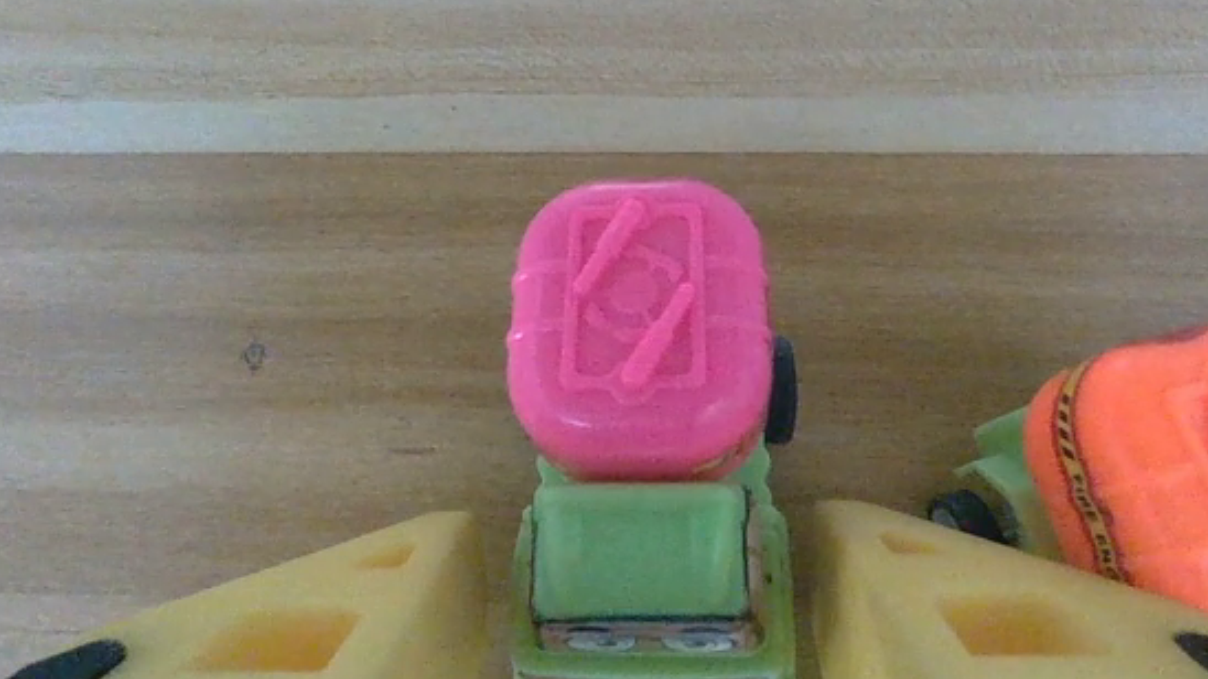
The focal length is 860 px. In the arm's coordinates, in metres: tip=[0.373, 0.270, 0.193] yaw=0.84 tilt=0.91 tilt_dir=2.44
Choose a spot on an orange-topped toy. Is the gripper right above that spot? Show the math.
Orange-topped toy: pixel (1171, 464)
Where the gripper would land: (647, 547)
Offset right in the image ≈ 0.045 m
Offset up in the image ≈ 0.003 m
Image right, in the arm's axes = (cos(yaw), sin(yaw)) = (cos(0.84), sin(0.84)) = (0.667, 0.745)
Image up, in the arm's axes = (-sin(yaw), cos(yaw)) = (-0.745, 0.667)
Move = offset right × image right + offset up × image up = 0.045 × (0.667, 0.745) + 0.003 × (-0.745, 0.667) = (0.028, 0.036) m
Goal = tip + move = (0.373, 0.270) + (0.028, 0.036) = (0.401, 0.306) m
Distance to move = √(0.028² + 0.036²) = 0.046 m
Lined up (within 0.02 m)? 0.046 ≥ 0.02, so no
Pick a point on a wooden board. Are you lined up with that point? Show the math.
Wooden board: pixel (210, 369)
Where the gripper would land: (647, 547)
Offset right in the image ≈ -0.058 m
Offset up in the image ≈ 0.024 m
Image right, in the arm's axes = (cos(yaw), sin(yaw)) = (cos(0.84), sin(0.84)) = (0.667, 0.745)
Image up, in the arm's axes = (-sin(yaw), cos(yaw)) = (-0.745, 0.667)
Move = offset right × image right + offset up × image up = -0.058 × (0.667, 0.745) + 0.024 × (-0.745, 0.667) = (-0.057, -0.027) m
Goal = tip + move = (0.373, 0.270) + (-0.057, -0.027) = (0.316, 0.243) m
Distance to move = √((-0.057)² + (-0.027)²) = 0.063 m
Lined up (within 0.02 m)? 0.063 ≥ 0.02, so no
